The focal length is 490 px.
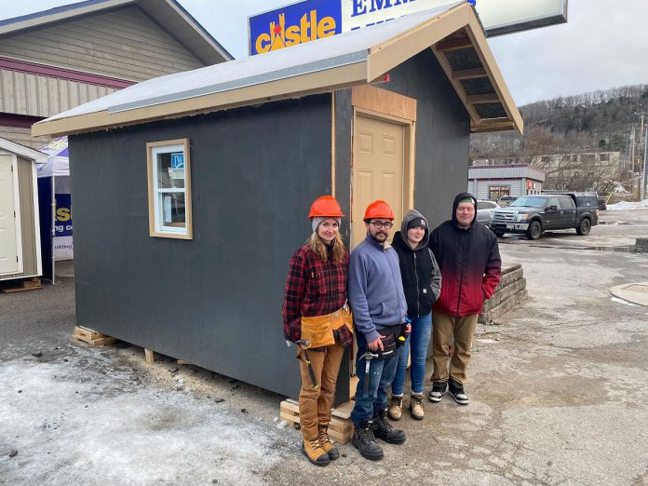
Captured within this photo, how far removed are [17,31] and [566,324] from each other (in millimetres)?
12785

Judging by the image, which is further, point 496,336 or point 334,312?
point 496,336

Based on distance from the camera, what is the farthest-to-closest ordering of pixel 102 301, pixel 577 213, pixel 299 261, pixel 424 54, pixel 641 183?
1. pixel 641 183
2. pixel 577 213
3. pixel 102 301
4. pixel 424 54
5. pixel 299 261

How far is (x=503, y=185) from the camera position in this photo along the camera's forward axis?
45.3 m

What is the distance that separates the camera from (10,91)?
11.4 metres

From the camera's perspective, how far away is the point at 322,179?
3.81m

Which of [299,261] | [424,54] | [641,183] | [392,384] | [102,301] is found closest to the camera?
[299,261]

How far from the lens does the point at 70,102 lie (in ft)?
41.0

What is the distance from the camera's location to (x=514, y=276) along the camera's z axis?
830cm

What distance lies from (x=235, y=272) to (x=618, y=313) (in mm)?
6477

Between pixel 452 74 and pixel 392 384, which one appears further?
pixel 452 74

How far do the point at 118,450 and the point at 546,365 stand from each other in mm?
4453

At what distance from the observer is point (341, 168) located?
3.84 metres

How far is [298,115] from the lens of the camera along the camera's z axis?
3930mm

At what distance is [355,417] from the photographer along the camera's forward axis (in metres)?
3.71

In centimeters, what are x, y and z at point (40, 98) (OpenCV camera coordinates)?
(-694, -354, 1188)

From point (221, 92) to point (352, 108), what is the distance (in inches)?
45.0

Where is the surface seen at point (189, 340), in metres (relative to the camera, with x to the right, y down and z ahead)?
(-1.41, 1.02, 5.09)

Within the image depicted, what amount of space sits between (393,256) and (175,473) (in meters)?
2.16

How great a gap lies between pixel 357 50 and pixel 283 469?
2.95m

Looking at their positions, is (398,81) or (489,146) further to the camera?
(489,146)

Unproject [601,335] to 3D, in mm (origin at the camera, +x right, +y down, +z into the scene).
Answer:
(3787, 1262, 6617)

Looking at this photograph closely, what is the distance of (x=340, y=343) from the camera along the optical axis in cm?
350
